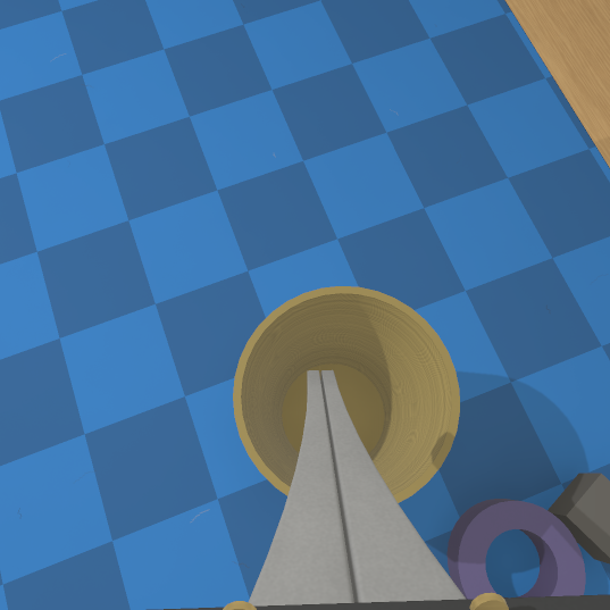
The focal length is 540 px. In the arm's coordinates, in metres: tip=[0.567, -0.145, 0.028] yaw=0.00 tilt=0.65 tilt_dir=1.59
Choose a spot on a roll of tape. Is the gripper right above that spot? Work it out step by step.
Roll of tape: pixel (543, 535)
Where the gripper would land if it went straight down: (311, 416)
Gap right in the image ≈ 0.102 m
Gap up in the image ≈ -0.057 m
Image right, in the arm's axes = (cos(yaw), sin(yaw)) = (cos(0.00), sin(0.00)) = (1.000, 0.000)
Image up, in the arm's axes = (-sin(yaw), cos(yaw)) = (0.000, 1.000)
Move = gap right · image right + gap up · image up = 0.102 · (1.000, 0.000) + (-0.057) · (0.000, 1.000) = (0.102, -0.057) m
New position = tip + move = (0.567, -0.145) + (0.102, -0.057) = (0.669, -0.202) m
Length of the move = √(0.102² + (-0.057)²) = 0.117 m
Lined up (within 0.02 m)? 0.117 ≥ 0.02, so no
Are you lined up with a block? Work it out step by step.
Block: pixel (601, 518)
Where the gripper would land if it went straight down: (311, 416)
Gap right in the image ≈ 0.128 m
Gap up in the image ≈ -0.051 m
Image right, in the arm's axes = (cos(yaw), sin(yaw)) = (cos(0.00), sin(0.00)) = (1.000, 0.000)
Image up, in the arm's axes = (-sin(yaw), cos(yaw)) = (0.000, 1.000)
Move = gap right · image right + gap up · image up = 0.128 · (1.000, 0.000) + (-0.051) · (0.000, 1.000) = (0.128, -0.051) m
New position = tip + move = (0.567, -0.145) + (0.128, -0.051) = (0.695, -0.196) m
Length of the move = √(0.128² + (-0.051)²) = 0.138 m
Lined up (within 0.02 m)? 0.138 ≥ 0.02, so no
